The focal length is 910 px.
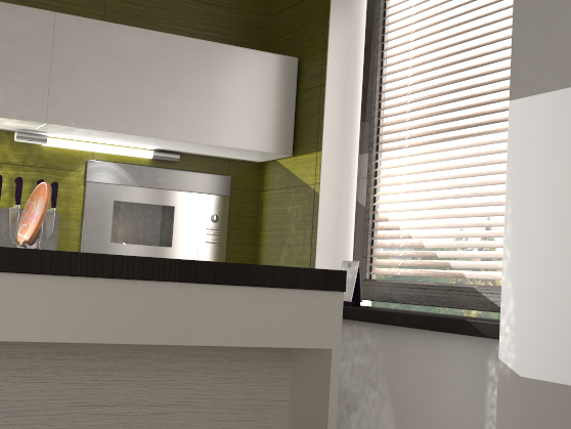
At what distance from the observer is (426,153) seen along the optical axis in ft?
11.1

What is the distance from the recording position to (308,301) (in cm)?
223

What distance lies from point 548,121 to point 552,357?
2.03 feet

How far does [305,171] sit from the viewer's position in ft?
12.5

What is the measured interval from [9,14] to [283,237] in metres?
1.44

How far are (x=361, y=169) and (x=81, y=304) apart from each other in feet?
6.40

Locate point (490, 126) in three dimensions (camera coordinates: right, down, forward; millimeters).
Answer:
(2655, -1140, 11736)

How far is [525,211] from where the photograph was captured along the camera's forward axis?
246 centimetres

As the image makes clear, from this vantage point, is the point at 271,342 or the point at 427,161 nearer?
the point at 271,342

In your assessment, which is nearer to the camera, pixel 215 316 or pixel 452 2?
pixel 215 316

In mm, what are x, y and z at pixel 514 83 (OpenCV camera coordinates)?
(643, -368, 2546)

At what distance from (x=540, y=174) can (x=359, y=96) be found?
1.49m

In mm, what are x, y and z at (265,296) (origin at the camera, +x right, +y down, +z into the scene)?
(-48, 196, 2175)

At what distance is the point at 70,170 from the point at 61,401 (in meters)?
1.81

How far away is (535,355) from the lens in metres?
2.38

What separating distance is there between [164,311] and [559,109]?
1.16 metres

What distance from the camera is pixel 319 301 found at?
2.24 m

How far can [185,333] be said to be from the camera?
6.81 ft

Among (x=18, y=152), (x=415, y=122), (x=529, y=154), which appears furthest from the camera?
(x=415, y=122)

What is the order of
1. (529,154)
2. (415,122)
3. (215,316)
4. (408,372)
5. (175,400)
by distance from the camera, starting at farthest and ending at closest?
(415,122), (408,372), (529,154), (175,400), (215,316)

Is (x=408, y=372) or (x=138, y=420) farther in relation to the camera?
(x=408, y=372)

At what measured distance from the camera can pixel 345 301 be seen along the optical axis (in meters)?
3.44

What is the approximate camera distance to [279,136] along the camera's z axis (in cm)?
388
